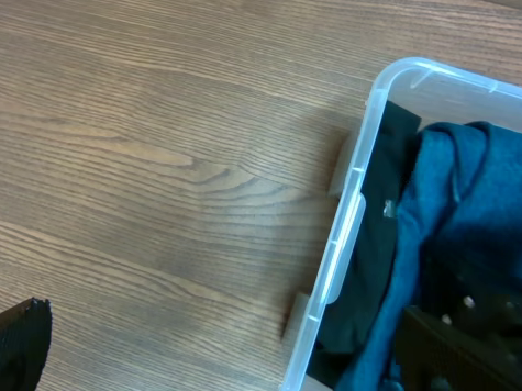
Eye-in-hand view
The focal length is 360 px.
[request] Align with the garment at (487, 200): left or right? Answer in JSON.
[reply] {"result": "right"}
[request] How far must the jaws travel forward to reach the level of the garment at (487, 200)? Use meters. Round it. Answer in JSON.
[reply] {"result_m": 0.13}
